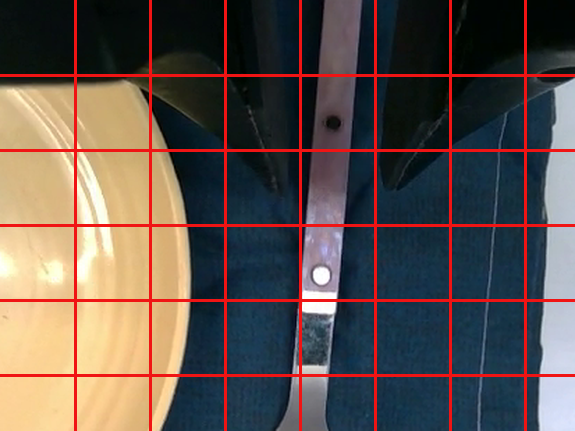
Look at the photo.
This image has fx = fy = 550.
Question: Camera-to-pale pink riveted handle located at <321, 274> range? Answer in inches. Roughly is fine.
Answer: 7 inches

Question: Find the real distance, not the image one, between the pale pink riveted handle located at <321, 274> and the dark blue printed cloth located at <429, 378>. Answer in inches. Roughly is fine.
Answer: 2 inches

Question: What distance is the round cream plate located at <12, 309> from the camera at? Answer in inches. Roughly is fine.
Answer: 6 inches

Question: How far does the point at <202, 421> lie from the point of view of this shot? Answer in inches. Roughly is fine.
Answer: 6 inches

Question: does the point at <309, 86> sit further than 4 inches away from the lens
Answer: yes

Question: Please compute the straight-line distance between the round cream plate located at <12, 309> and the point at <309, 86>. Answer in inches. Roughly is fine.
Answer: 4 inches

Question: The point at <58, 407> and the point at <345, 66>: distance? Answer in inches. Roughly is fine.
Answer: 5 inches

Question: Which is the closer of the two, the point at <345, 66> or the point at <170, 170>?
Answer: the point at <170, 170>

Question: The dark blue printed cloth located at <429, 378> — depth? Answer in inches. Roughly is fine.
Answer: 7 inches

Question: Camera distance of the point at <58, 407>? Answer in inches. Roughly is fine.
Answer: 6 inches

